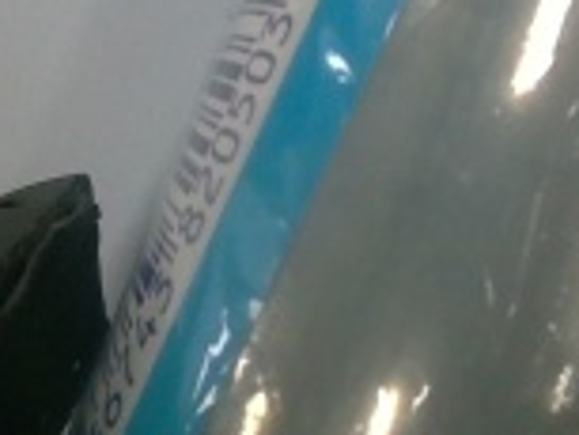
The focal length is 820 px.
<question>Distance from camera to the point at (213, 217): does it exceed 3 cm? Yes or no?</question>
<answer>yes</answer>
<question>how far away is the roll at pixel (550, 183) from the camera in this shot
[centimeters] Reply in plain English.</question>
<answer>The roll at pixel (550, 183) lies at roughly 4.5 cm from the camera.</answer>
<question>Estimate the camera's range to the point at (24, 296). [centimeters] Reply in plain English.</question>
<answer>From the viewpoint of this photo, the point at (24, 296) is 7.5 cm away.</answer>
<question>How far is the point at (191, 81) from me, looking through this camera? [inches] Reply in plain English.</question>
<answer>The depth of the point at (191, 81) is 4.5 in.</answer>
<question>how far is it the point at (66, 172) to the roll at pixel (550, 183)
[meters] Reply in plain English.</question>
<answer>Going straight from the point at (66, 172) to the roll at pixel (550, 183) covers 0.083 m.</answer>
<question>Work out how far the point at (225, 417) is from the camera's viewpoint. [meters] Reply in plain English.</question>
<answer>The distance between the lens and the point at (225, 417) is 0.051 m.</answer>
